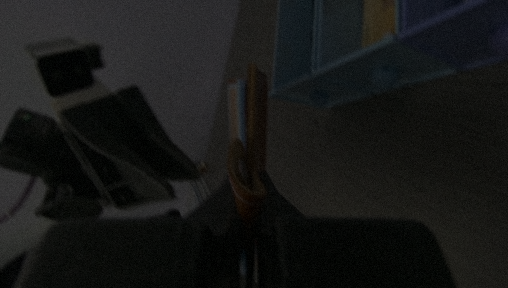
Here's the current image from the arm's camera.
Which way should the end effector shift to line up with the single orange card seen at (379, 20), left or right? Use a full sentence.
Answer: Measured against the claw, the single orange card seen at (379, 20) lies right.
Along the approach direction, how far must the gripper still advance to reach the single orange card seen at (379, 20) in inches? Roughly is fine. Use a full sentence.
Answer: For the fingertips to be even with the single orange card seen at (379, 20), the arm must advance 6 inches.
